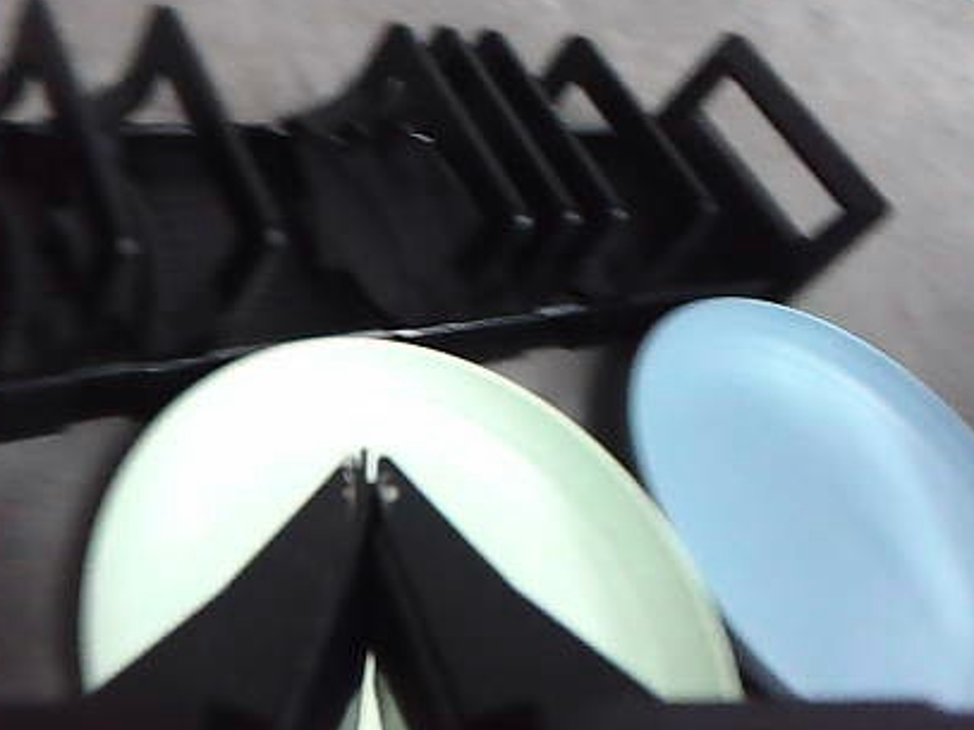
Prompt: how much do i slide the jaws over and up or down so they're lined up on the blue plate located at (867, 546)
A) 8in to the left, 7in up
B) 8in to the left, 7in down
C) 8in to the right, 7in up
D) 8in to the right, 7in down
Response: D)

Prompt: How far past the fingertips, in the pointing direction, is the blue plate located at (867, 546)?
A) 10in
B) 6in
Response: A)

